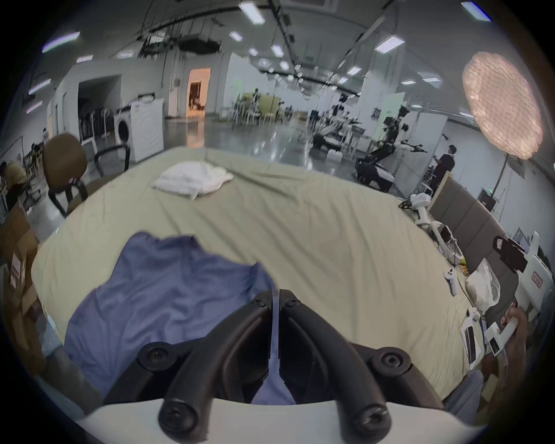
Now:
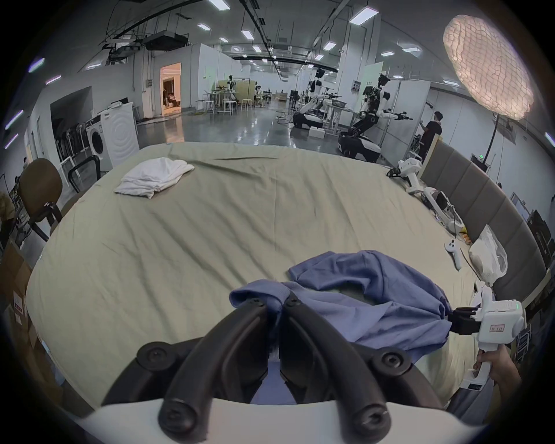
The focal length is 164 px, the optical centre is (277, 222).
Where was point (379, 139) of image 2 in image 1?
[393, 168]
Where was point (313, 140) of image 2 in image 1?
[330, 163]
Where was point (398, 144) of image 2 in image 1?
[411, 175]
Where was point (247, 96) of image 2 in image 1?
[270, 111]
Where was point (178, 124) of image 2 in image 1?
[200, 127]
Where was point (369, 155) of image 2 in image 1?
[383, 184]
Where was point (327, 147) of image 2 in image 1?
[342, 170]
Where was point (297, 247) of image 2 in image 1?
[329, 261]
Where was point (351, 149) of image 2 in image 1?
[366, 176]
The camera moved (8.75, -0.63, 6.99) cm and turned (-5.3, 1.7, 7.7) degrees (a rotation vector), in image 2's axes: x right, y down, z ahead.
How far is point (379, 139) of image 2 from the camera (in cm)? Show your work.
In image 1: (393, 168)
Lens distortion: too large to triangulate
Depth ≈ 281.9 cm
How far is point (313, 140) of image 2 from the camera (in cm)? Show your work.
In image 1: (330, 163)
Lens distortion: too large to triangulate
Depth ≈ 276.3 cm
